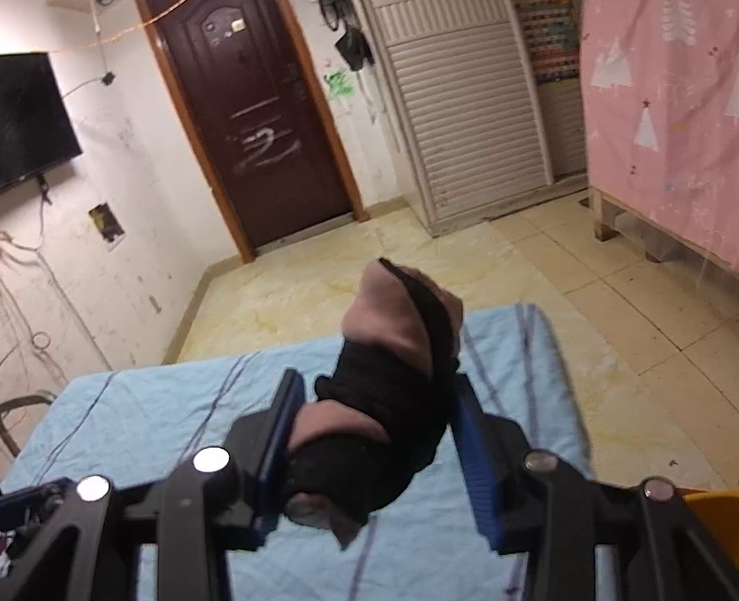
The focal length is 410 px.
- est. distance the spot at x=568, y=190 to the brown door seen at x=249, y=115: 199 centimetres
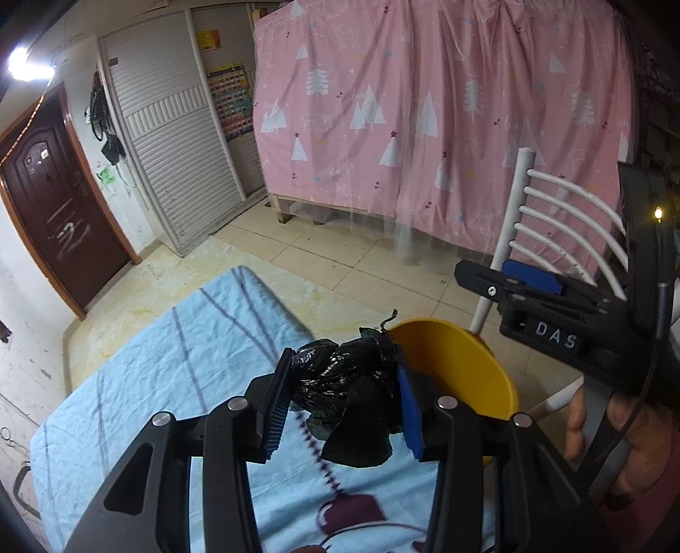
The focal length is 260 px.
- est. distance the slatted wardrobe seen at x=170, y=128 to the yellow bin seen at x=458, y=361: 210 centimetres
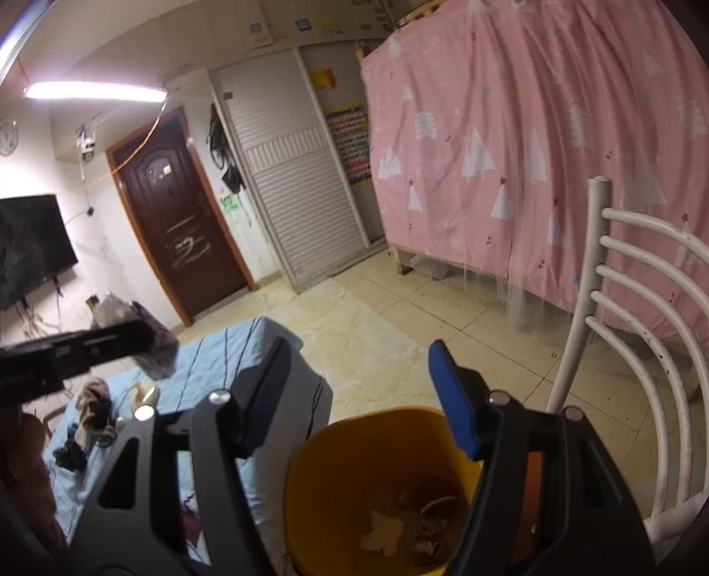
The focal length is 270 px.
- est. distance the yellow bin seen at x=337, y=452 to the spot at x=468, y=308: 124 centimetres
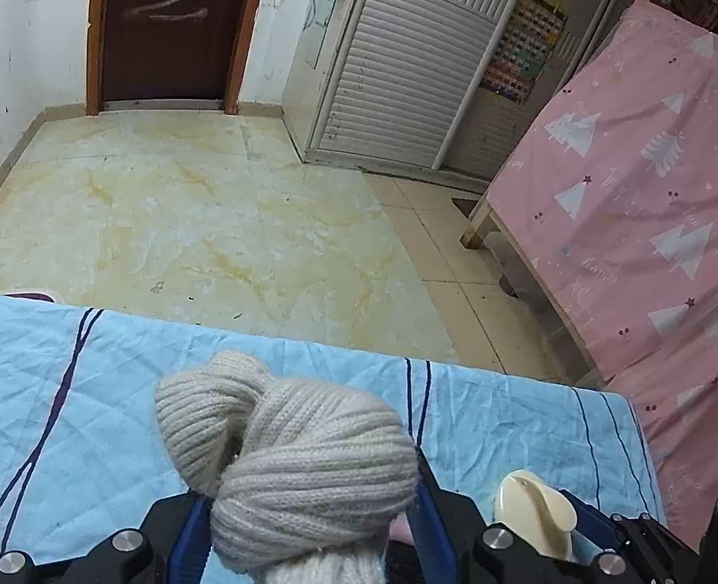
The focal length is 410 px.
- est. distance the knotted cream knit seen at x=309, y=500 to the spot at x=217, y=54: 247 centimetres
